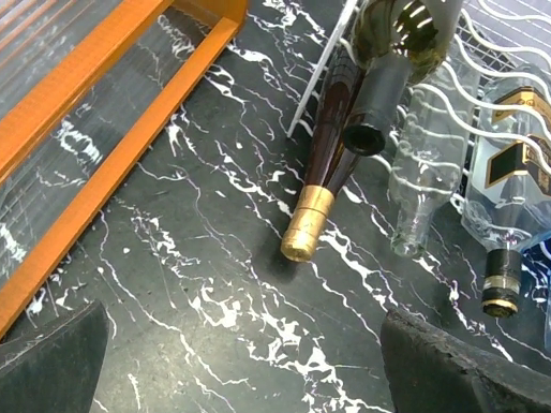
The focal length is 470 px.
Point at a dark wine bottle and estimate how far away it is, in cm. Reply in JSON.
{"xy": [333, 160], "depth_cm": 41.2}
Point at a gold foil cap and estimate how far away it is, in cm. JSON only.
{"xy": [317, 198], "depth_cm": 39.4}
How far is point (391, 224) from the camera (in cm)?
46.4
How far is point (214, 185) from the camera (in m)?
0.433
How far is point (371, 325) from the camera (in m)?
0.416
